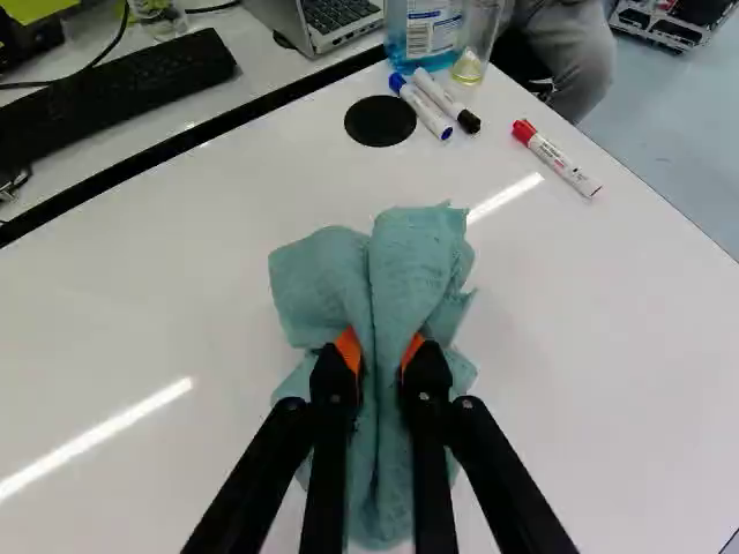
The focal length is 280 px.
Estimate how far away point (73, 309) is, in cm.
26.3
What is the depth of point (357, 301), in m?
0.133
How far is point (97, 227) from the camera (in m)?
0.297
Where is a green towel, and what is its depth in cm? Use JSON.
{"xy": [390, 283], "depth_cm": 13.0}
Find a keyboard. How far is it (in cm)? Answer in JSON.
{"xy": [117, 91], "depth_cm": 33.3}
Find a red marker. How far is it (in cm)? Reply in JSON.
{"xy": [547, 152], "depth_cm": 30.8}
